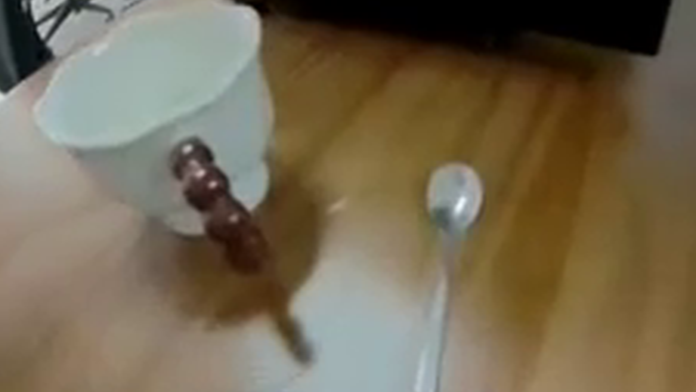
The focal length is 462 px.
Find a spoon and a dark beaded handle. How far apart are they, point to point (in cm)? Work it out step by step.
Spoon: pixel (441, 310), depth: about 18.2 cm
Dark beaded handle: pixel (215, 196), depth: about 14.6 cm
Gap in the image plane: about 9.1 cm
Depth gap = 18.2 - 14.6 = 3.6 cm
Straight-line distance = sqrt(gap in the image plane^2 + depth gap^2) = sqrt(9.1^2 + 3.6^2) = 9.8 cm
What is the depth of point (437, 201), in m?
0.206
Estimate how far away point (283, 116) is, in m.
0.283
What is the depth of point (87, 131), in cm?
19.1
